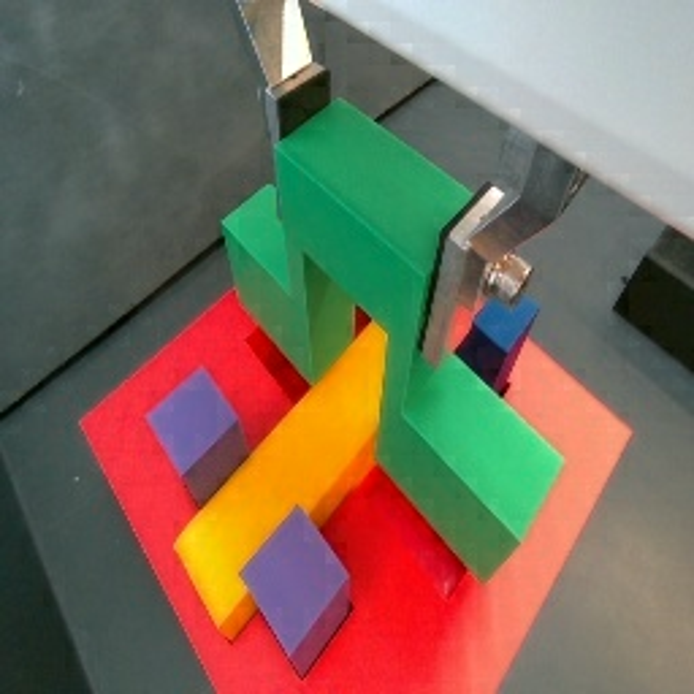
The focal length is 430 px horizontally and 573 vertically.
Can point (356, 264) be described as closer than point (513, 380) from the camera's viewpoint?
Yes

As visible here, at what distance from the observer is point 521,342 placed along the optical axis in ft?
0.726

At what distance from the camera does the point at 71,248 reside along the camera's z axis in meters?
0.323

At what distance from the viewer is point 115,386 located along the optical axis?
0.323 m

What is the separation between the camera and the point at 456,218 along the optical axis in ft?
0.371

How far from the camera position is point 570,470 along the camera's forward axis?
23.3 centimetres

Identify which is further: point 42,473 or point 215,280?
point 215,280

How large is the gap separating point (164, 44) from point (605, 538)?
0.428 m

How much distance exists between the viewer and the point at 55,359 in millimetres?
322

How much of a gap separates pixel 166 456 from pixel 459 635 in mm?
168

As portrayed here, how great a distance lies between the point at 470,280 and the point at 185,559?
0.154 m

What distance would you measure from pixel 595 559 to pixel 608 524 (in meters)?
0.022

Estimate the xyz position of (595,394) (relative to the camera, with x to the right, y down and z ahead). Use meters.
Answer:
(0.192, 0.025, 0.315)

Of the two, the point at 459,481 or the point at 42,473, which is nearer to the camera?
the point at 459,481

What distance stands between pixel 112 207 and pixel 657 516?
427mm

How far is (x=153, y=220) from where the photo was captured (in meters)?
0.351

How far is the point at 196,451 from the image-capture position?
0.593 feet

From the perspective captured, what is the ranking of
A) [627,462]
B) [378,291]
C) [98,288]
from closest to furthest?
1. [378,291]
2. [627,462]
3. [98,288]

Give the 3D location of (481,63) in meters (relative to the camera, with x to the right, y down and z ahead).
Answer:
(0.023, -0.034, 0.067)

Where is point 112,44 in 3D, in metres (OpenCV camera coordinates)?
(-0.177, -0.179, 0.328)

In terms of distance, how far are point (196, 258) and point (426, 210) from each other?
0.295m

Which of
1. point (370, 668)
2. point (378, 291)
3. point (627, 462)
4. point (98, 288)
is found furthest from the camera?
point (98, 288)

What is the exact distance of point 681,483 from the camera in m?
0.285
